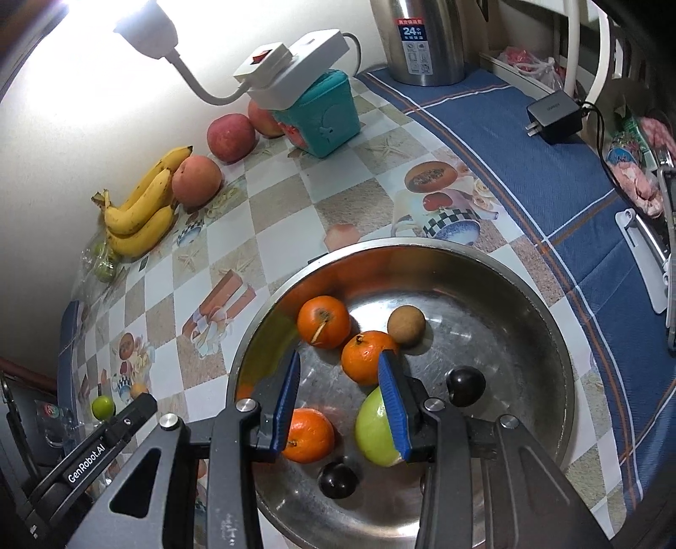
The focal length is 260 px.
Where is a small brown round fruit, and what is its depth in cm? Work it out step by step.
Position in the image: (407, 321)
Edges: (396, 341), (417, 309)
Size in the image = √((417 − 396)² + (341 − 309)²) = 38 px
True size ≈ 2.5 cm
Depth = focal length × true size ÷ size in the image = 260 × 2.5 ÷ 38 = 17.1 cm
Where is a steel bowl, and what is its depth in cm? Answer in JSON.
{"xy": [486, 321], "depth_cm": 15.9}
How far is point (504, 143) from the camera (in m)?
0.206
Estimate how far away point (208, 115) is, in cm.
31.5
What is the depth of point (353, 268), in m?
0.184
